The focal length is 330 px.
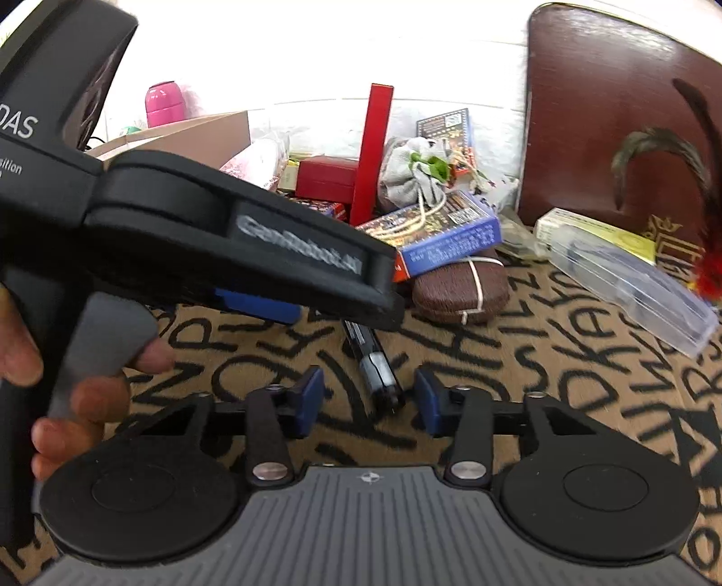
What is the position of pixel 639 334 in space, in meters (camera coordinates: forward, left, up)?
(0.179, -0.187, -0.029)

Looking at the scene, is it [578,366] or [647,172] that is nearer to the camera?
[578,366]

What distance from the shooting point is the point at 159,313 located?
217 millimetres

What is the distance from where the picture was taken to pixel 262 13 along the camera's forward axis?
316 mm

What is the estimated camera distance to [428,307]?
0.634ft

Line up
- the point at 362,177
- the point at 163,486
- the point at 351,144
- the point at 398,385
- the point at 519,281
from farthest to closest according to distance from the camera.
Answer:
the point at 351,144 > the point at 362,177 > the point at 519,281 > the point at 398,385 > the point at 163,486

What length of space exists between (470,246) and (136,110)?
0.67m

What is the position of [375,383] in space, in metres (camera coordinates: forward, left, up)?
(0.153, -0.002, -0.043)

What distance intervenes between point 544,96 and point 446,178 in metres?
0.18

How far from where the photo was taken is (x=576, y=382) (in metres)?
0.16

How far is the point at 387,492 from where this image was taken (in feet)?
0.17

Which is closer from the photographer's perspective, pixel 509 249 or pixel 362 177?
pixel 509 249

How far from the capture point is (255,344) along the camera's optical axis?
0.19 meters

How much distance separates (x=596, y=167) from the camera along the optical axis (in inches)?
10.92

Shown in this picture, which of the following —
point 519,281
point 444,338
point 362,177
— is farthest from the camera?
point 362,177

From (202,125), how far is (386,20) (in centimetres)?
23.0

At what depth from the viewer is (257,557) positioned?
35mm

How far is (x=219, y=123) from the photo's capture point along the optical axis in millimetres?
287

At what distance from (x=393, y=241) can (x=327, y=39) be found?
0.30 metres

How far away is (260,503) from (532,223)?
0.38 meters

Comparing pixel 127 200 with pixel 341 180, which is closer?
pixel 127 200

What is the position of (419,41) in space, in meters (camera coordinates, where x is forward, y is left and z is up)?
(0.290, -0.054, 0.272)

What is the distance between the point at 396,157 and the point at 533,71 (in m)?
0.19
